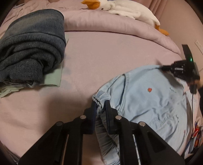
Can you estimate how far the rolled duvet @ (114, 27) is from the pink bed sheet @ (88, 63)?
The distance is about 21.7 cm.

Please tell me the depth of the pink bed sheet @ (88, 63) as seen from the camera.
I'd say 18.3 cm.

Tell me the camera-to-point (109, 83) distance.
Close to 15.5 cm.

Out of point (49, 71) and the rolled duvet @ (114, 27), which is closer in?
Point (49, 71) is nearer the lens.

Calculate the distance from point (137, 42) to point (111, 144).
They're about 37.6 cm apart.

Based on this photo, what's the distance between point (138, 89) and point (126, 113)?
Just about 6.5 cm.

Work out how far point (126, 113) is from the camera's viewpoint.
The depth is 13.3 cm.

